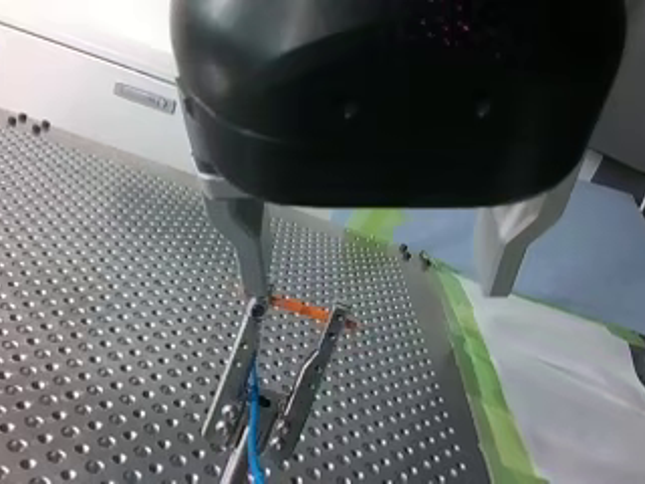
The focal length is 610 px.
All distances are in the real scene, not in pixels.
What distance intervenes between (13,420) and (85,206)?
32.3cm

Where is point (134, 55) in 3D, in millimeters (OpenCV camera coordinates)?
(-373, -368, 1231)

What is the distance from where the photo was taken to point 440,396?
0.512 metres

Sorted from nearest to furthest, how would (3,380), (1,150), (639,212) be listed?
(3,380) < (1,150) < (639,212)

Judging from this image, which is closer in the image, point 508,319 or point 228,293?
point 228,293

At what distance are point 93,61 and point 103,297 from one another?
89.8 cm

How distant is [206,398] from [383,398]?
14.8cm

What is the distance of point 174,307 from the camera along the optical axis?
0.493 m

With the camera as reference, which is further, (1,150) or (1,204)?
(1,150)

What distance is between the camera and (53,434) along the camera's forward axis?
329mm

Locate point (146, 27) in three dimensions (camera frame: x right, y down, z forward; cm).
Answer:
(-34.6, -42.1, 122.4)

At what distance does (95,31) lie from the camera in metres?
1.222

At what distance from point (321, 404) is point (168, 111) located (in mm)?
944

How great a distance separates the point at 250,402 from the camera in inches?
8.12

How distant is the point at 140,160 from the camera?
80.1 centimetres

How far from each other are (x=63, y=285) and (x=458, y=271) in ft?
1.889

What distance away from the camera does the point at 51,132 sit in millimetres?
787

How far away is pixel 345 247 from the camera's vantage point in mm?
779

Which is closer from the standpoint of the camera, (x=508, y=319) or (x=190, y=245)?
(x=190, y=245)

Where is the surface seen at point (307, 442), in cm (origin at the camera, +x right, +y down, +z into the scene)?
(-1.0, 13.1, 39.5)

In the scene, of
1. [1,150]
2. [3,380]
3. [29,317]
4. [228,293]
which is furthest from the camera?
[1,150]

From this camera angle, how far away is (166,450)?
0.346m

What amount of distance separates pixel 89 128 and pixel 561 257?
93.4 centimetres
